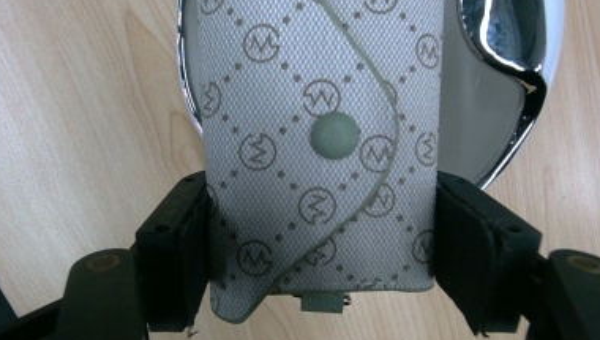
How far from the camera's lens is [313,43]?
0.250ft

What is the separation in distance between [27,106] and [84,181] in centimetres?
4.8

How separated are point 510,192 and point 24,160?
30.9 centimetres

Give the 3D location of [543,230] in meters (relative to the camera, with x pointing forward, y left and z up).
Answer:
(0.257, -0.181, -0.045)

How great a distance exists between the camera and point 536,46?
97 mm

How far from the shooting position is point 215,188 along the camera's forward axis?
8.2 centimetres

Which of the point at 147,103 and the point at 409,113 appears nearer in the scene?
the point at 409,113

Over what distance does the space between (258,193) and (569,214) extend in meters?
0.28

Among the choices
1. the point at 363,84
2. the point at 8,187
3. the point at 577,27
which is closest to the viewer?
the point at 363,84

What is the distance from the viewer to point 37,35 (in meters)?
0.17

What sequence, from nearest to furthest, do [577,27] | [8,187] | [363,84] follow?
[363,84] → [8,187] → [577,27]

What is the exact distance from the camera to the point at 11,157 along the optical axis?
184 mm

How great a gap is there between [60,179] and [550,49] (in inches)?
9.08

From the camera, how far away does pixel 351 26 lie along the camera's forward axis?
0.08 m

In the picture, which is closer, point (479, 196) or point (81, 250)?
point (479, 196)

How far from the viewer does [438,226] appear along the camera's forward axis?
0.291 feet

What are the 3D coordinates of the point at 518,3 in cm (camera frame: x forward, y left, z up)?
(9.3, -5.9, 4.5)

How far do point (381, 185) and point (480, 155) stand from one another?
5.7 centimetres

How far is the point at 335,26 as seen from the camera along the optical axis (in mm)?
76

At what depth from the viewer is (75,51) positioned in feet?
0.59

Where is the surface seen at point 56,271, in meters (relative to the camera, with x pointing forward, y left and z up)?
(0.200, 0.146, -0.060)

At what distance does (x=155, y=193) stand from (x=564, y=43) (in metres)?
0.28

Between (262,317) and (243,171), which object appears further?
(262,317)
